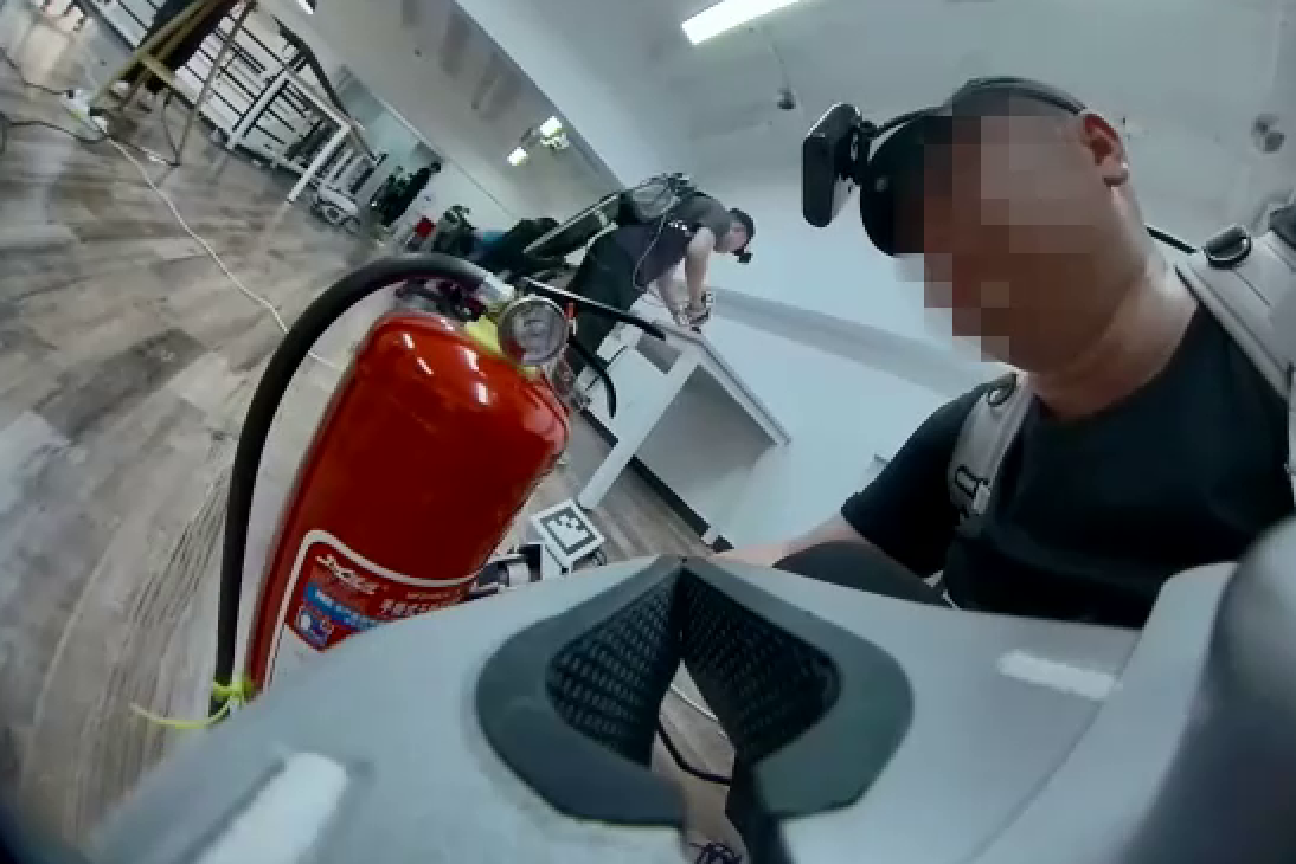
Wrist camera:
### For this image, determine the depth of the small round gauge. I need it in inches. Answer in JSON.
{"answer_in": 6.9}

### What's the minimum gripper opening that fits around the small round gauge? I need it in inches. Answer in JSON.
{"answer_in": 1.4}

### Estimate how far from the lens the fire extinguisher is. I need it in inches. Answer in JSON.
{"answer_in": 5.6}

